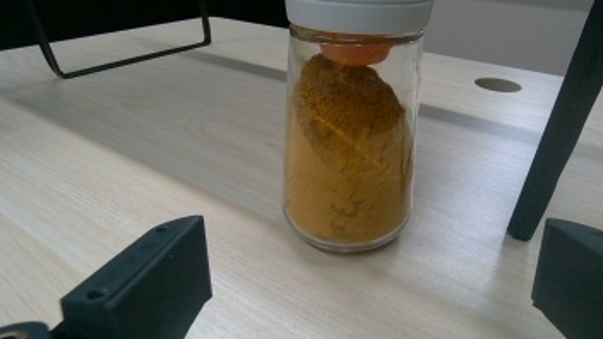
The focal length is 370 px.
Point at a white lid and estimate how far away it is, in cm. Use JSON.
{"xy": [369, 21], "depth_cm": 12.7}
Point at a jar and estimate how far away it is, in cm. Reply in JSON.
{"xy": [352, 65], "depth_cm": 13.8}
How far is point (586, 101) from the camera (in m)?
0.147
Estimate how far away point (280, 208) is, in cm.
20.5
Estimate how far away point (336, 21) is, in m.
0.128
